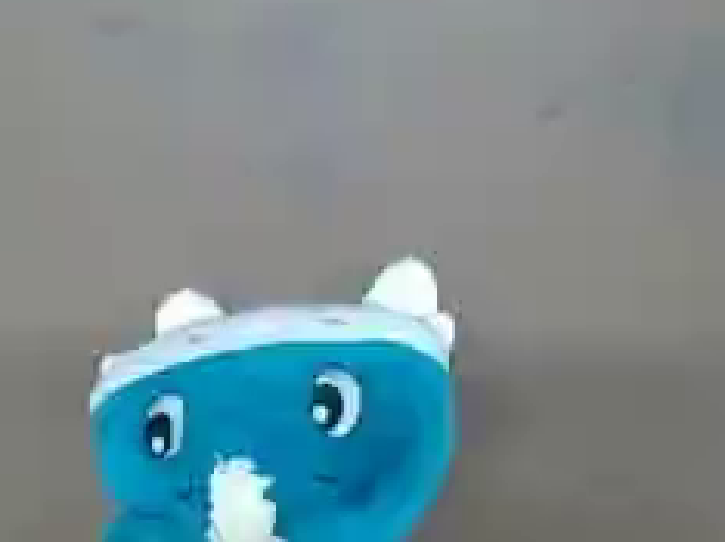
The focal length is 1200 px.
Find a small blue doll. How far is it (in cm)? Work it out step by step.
Pixel: (271, 441)
Edges: (100, 469), (454, 426)
Span in the image = √((454 - 100)² + (469 - 426)²) = 357 px
Actual span ≈ 13.2 cm
Distance from the camera = focal length · actual span / span in the image = 1200 · 13.2 / 357 = 44.4 cm
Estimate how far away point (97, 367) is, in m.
0.594
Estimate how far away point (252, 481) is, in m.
0.410
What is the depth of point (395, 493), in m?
0.437
